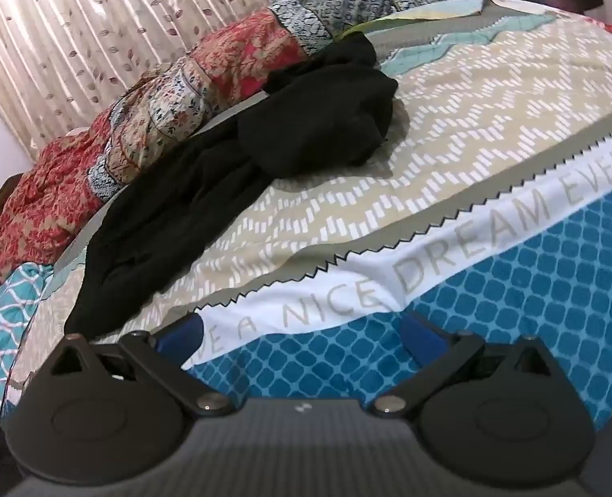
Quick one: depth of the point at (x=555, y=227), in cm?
Approximately 11.2 cm.
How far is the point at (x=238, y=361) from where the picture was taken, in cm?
The depth is 17.0 cm.
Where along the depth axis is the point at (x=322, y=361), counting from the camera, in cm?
Looks like 14.3 cm.
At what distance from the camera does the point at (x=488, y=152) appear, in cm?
I'd say 16.9 cm.
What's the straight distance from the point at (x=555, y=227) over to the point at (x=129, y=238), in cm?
Just about 44.0 cm.
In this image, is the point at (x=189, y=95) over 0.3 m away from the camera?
Yes
